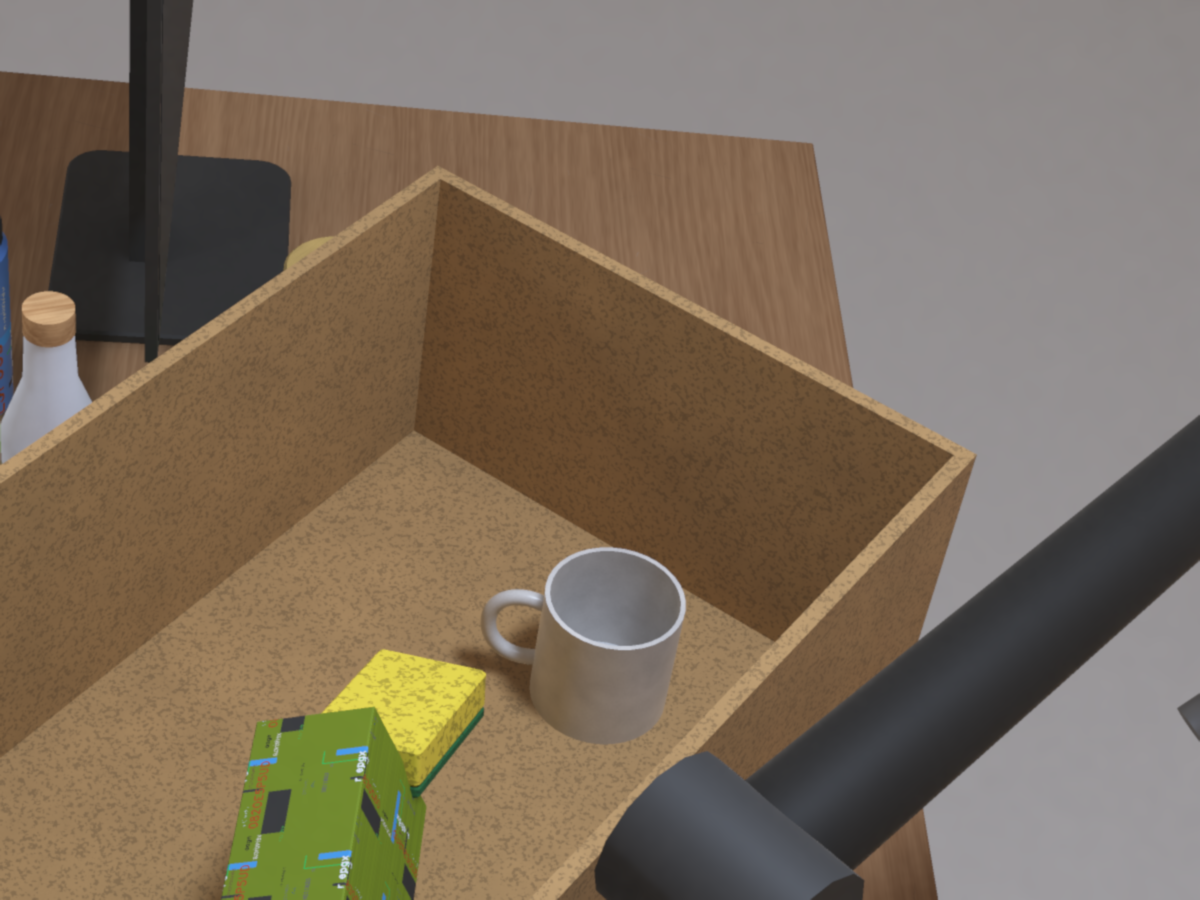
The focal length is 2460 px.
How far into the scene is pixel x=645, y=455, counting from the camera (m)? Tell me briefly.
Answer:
Pixel x=645, y=455 sits 1.59 meters from the camera.
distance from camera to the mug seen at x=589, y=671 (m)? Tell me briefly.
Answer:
The depth at the mug seen at x=589, y=671 is 1.48 meters.
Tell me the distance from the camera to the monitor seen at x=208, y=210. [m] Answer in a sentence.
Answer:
Measured from the camera, the monitor seen at x=208, y=210 is 1.86 meters away.
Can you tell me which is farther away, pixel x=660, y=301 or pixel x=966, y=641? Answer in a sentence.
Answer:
When pixel x=660, y=301 and pixel x=966, y=641 are compared by camera distance, the farther is pixel x=660, y=301.
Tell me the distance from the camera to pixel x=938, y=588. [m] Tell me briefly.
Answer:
Pixel x=938, y=588 is at a depth of 3.04 meters.
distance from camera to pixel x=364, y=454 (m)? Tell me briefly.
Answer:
In camera coordinates, pixel x=364, y=454 has a depth of 1.67 meters.
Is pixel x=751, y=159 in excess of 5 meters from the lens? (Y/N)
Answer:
N
